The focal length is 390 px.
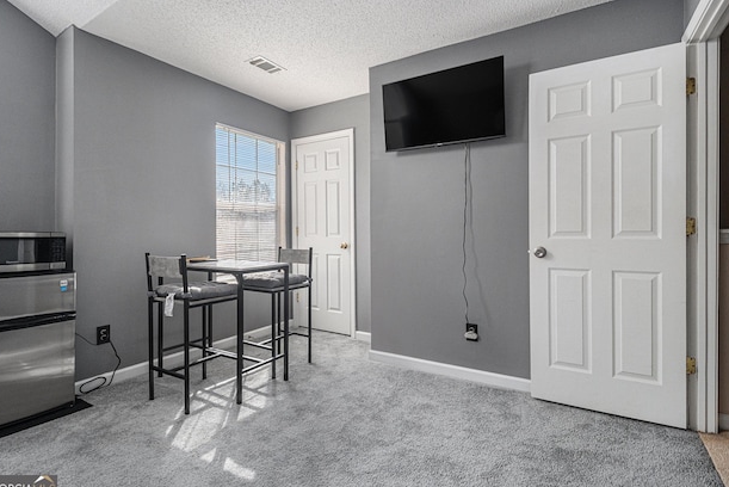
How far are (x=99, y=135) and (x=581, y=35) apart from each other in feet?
10.7

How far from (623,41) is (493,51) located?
775 mm

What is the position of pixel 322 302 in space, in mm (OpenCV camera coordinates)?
(-457, 647, 4266)

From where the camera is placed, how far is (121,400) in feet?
8.19

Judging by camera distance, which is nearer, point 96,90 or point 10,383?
point 10,383

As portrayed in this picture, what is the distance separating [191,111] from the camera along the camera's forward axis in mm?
3331

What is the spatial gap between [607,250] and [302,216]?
2.98 meters

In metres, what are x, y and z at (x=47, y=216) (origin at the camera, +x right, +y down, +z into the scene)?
(-2.16, -0.18, 2.66)

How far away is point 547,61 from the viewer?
8.41ft

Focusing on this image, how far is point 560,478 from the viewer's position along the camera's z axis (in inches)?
67.6

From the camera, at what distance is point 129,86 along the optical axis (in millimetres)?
2887

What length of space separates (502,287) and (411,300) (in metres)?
0.73

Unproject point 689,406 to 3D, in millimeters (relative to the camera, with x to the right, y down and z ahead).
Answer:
(1776, 892, 2135)

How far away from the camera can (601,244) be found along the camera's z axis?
7.54 feet

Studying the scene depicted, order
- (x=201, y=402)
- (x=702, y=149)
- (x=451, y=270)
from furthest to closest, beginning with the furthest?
(x=451, y=270) → (x=201, y=402) → (x=702, y=149)

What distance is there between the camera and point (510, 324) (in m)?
2.70

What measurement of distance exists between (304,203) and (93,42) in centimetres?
224

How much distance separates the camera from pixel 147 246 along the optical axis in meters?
3.00

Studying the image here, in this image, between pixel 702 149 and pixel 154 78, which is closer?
pixel 702 149

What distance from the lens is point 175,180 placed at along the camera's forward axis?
3.21 meters

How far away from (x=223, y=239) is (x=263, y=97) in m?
1.49

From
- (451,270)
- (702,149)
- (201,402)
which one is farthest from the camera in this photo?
(451,270)

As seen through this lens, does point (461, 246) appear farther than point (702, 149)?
Yes
